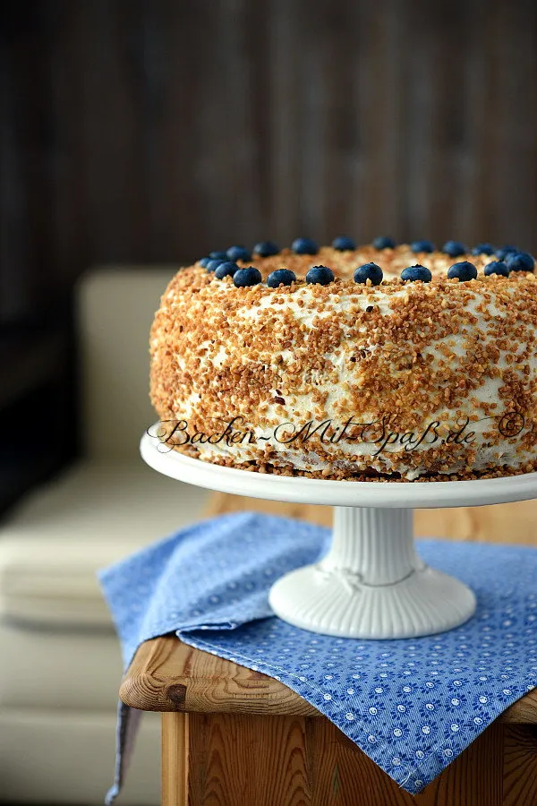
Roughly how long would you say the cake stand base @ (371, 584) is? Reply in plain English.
13.8 centimeters end to end.
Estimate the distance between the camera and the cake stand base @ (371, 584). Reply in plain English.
I'd estimate 109.5 centimeters.
